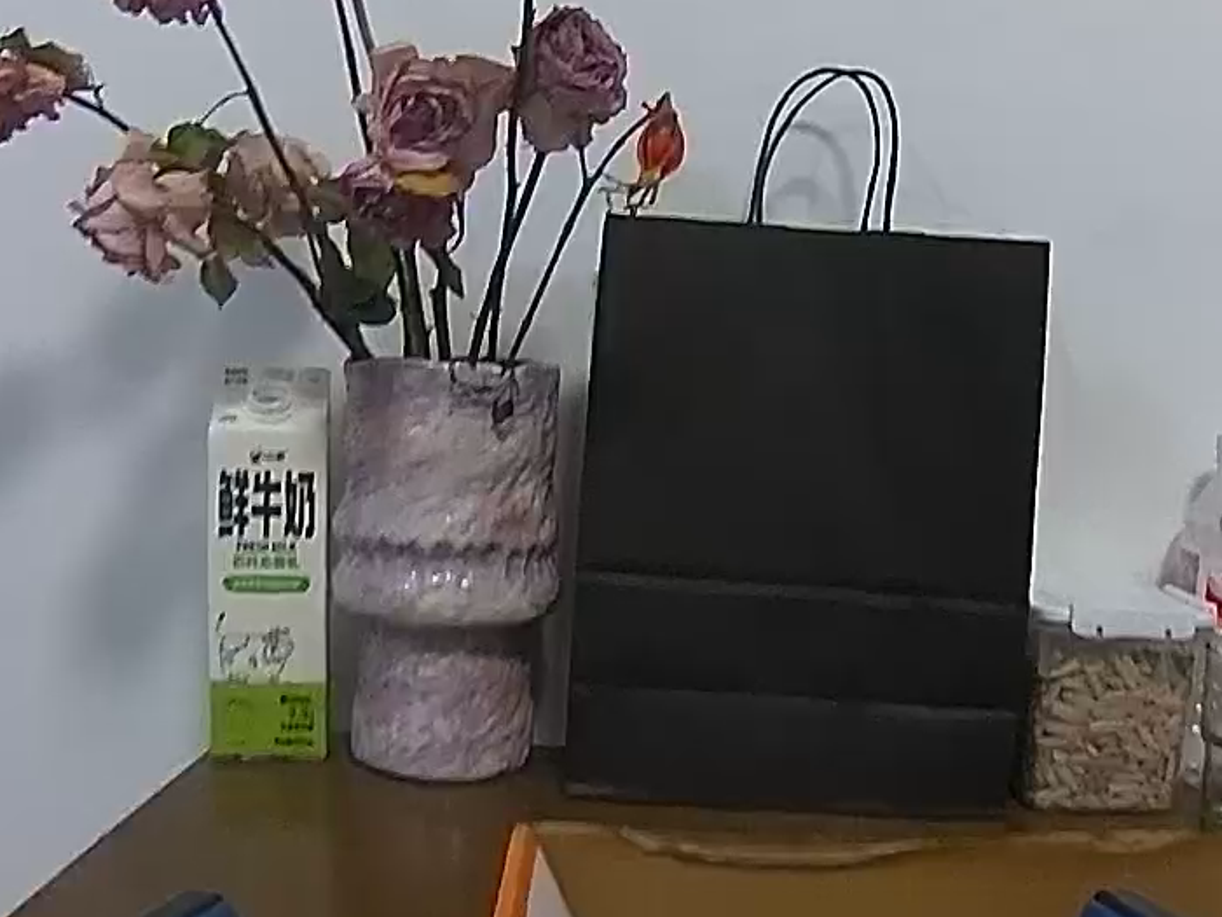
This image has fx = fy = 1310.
If the milk carton near <267, 690> slid sideways at a constant speed, which way, left or right, would get it out of the photo sooner? left
Would a small pan to the left move the milk carton near <267, 690> closer to the edge of the picture? no
